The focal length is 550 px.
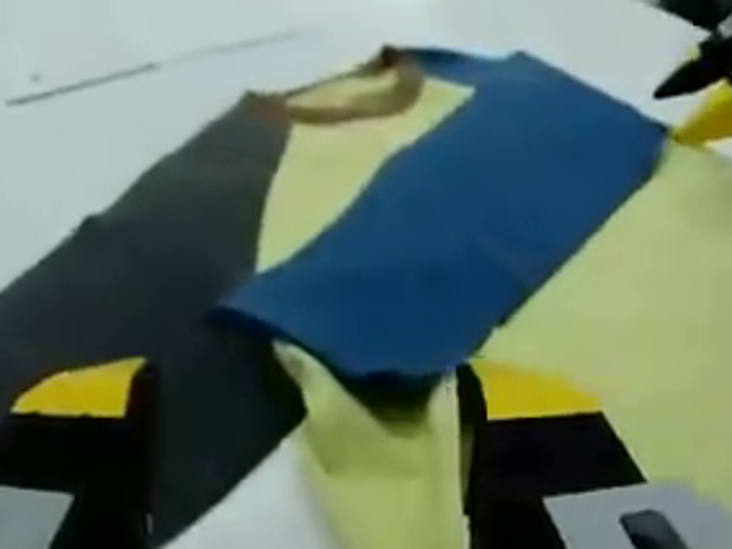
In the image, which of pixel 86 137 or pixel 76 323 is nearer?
pixel 76 323

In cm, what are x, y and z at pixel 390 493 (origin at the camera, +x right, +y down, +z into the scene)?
(1.0, 7.4, 17.4)

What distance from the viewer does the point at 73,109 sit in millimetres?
326

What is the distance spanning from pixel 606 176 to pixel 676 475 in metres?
0.19

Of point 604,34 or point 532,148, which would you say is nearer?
point 532,148

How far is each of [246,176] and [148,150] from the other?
0.07 m

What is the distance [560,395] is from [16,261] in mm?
239

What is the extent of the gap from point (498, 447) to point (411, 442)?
4.01 inches

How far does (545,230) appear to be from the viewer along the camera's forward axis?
267 mm

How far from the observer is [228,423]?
186 mm

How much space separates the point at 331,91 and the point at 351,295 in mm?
184

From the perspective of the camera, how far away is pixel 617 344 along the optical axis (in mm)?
220

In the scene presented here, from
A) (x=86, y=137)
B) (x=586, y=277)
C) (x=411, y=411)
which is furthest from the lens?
(x=86, y=137)

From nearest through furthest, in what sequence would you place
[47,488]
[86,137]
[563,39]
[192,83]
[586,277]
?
[47,488]
[586,277]
[86,137]
[192,83]
[563,39]

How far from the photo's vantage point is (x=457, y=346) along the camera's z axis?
21.3cm

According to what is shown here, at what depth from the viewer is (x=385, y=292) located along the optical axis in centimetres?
23.1

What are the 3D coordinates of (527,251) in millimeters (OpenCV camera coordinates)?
(77, -9, 254)

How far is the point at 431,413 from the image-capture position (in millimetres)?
196

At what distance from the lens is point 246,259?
0.24 m

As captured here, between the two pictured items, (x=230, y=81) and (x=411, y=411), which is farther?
(x=230, y=81)

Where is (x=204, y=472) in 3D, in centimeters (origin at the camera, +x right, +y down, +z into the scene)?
(-5.1, 7.0, 17.2)

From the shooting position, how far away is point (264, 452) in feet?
0.59

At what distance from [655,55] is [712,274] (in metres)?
0.33
